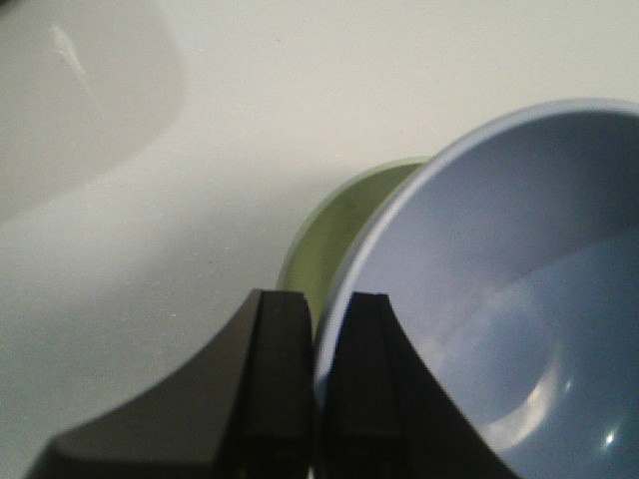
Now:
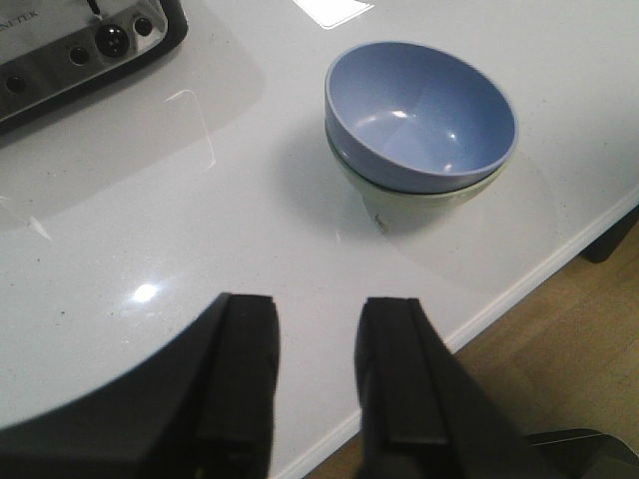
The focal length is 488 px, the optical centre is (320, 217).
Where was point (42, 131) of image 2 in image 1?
out of view
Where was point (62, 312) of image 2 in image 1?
out of view
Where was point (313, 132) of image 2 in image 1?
[257, 217]
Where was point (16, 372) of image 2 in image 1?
out of view
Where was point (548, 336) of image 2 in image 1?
hidden
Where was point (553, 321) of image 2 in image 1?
hidden
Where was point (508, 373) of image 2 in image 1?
hidden
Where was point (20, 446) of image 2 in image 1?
on the gripper
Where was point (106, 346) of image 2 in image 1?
out of view
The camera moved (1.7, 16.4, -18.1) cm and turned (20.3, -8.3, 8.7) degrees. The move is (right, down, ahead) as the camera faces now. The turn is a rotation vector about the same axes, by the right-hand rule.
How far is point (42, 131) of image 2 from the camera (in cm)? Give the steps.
Same point in image 1: out of view, so can't triangulate
Depth by eye ≈ 44.2 cm
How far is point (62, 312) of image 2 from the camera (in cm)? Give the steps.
Same point in image 1: out of view, so can't triangulate
Depth by eye ≈ 34.7 cm
